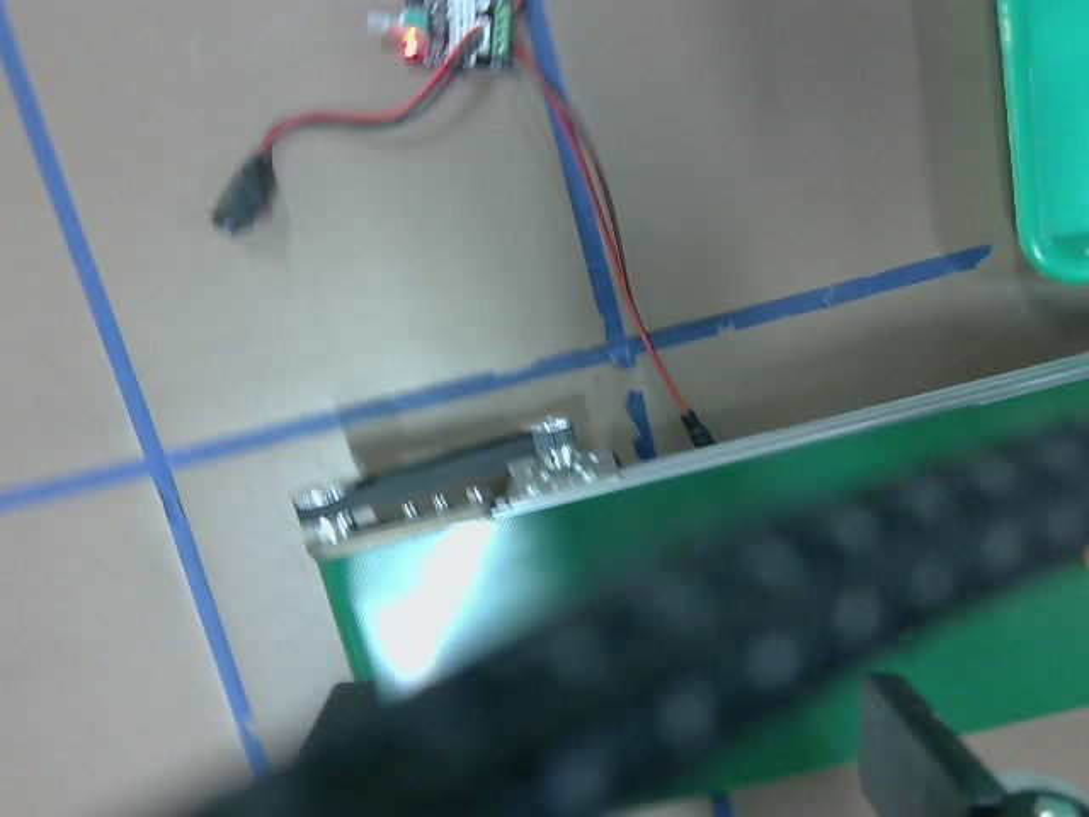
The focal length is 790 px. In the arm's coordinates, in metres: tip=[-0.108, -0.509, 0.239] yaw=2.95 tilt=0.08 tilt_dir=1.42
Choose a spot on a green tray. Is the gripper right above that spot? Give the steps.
Green tray: pixel (1045, 33)
Going straight down, the gripper lands at: (577, 470)
Offset right in the image: about 0.223 m
Offset up in the image: about 0.189 m
Image right, in the arm's axes = (cos(yaw), sin(yaw)) = (cos(2.95), sin(2.95)) = (-0.982, 0.190)
Image up, in the arm's axes = (-sin(yaw), cos(yaw)) = (-0.190, -0.982)
Move = offset right * image right + offset up * image up = 0.223 * (-0.982, 0.190) + 0.189 * (-0.190, -0.982) = (-0.255, -0.143) m
Target = tip + move = (-0.108, -0.509) + (-0.255, -0.143) = (-0.363, -0.652) m
Distance to move = sqrt((-0.255)^2 + (-0.143)^2) = 0.292 m
Lined up (within 0.02 m)? 0.292 >= 0.02, so no
